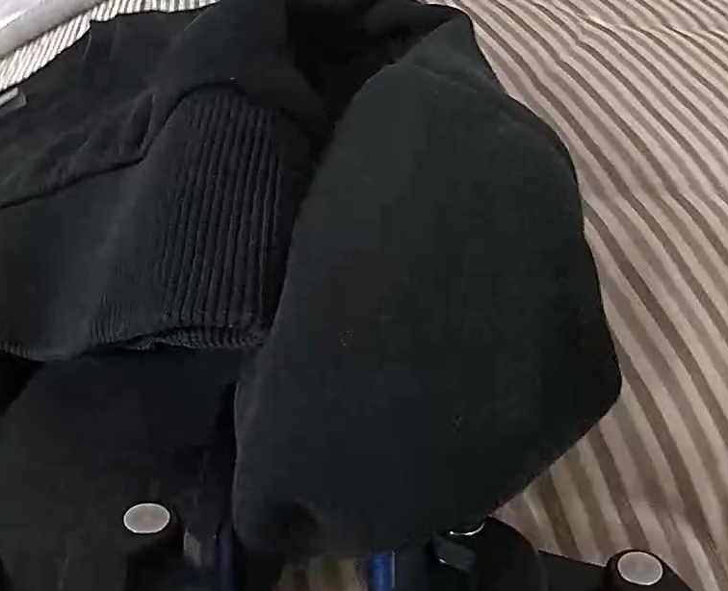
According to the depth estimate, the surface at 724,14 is 0.223 meters from the camera.
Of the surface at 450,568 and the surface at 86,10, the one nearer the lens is the surface at 450,568.
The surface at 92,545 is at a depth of 0.070 meters.
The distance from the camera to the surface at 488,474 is 0.082 meters.
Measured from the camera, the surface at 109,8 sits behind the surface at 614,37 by 0.190 meters.
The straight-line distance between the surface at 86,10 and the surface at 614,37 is 0.427 meters.
